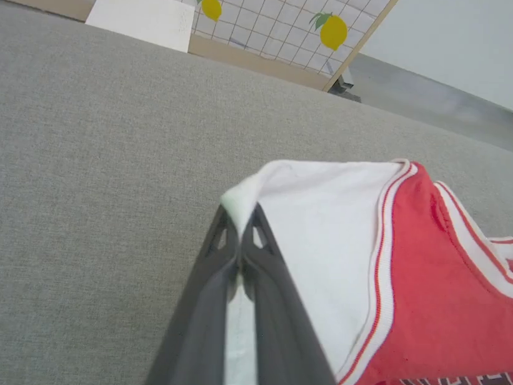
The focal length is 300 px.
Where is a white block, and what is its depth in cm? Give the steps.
Location: (142, 14)
Opposite edges: (96, 0), (191, 28)
Size in pixels = √((191 − 96)² + (28 − 0)²) = 99 px
Real size ≈ 22.0 cm
Depth = focal length × real size ÷ size in pixels = 300 × 22.0 ÷ 99 = 66.7 cm
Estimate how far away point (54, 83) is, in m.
0.278
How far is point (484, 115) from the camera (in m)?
1.288
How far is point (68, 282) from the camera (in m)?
0.205
